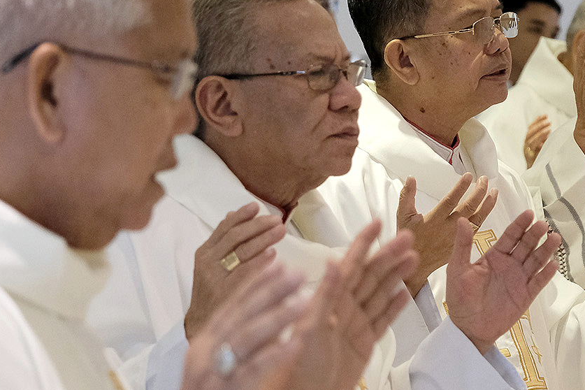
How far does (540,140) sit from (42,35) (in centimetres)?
393

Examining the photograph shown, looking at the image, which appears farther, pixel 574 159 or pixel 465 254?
pixel 574 159

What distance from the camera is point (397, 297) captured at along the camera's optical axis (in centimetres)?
201

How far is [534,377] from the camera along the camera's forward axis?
390 centimetres

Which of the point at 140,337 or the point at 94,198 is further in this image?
the point at 140,337

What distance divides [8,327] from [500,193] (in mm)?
2680

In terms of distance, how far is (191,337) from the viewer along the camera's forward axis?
2579mm

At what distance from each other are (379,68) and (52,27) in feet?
8.54

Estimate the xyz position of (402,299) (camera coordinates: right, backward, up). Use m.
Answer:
(0.16, -2.02, -0.15)

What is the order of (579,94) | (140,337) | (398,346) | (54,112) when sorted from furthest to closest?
(579,94) > (398,346) > (140,337) > (54,112)

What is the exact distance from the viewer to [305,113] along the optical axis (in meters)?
3.11

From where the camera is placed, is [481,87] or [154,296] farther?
[481,87]

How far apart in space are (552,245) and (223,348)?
147 cm

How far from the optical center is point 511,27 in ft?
14.0

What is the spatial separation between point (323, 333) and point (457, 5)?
2585 mm

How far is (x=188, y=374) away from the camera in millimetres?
1578

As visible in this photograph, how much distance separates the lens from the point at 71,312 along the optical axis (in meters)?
1.88

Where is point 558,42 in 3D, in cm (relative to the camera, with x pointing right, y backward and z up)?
(137, -708, 79)

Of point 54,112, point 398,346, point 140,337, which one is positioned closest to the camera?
point 54,112

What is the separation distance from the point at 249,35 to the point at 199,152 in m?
0.30

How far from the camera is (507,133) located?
658 centimetres

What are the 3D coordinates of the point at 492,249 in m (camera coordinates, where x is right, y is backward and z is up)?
(0.43, -2.94, -0.12)

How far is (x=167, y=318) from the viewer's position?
2863 mm
